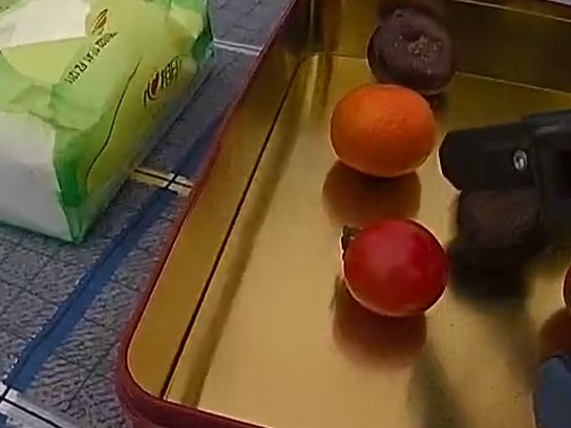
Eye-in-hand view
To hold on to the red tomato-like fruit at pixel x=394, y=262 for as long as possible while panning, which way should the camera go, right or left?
right
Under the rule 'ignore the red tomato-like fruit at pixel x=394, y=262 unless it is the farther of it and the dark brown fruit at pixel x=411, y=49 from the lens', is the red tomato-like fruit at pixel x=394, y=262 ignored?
yes
